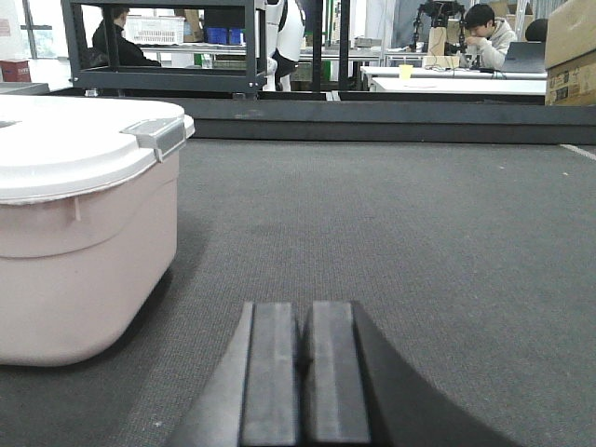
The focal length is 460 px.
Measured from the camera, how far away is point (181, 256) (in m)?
0.472

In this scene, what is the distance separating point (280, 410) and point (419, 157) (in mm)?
788

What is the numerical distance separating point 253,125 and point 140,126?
0.609 m

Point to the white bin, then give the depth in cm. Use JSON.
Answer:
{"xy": [79, 224], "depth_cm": 26.8}

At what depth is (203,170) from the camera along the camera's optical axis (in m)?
0.766

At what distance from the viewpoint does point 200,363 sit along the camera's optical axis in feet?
1.052

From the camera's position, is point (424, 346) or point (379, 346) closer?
point (379, 346)

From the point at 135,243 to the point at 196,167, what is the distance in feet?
1.524

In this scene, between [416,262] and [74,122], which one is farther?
[416,262]

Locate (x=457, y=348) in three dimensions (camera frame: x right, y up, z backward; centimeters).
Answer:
(11.9, -10.2, -34.2)

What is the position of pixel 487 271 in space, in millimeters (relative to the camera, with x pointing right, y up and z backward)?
(183, -59, -445)

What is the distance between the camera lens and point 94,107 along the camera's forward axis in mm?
426

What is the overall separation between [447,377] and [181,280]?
0.243 meters

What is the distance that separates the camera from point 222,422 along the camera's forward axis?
73 millimetres

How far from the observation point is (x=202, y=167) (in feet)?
2.577

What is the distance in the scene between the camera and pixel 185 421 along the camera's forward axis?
0.073 meters

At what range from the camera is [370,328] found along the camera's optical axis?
3.93 inches

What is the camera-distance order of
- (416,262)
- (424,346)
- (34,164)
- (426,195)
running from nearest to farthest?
(34,164) < (424,346) < (416,262) < (426,195)
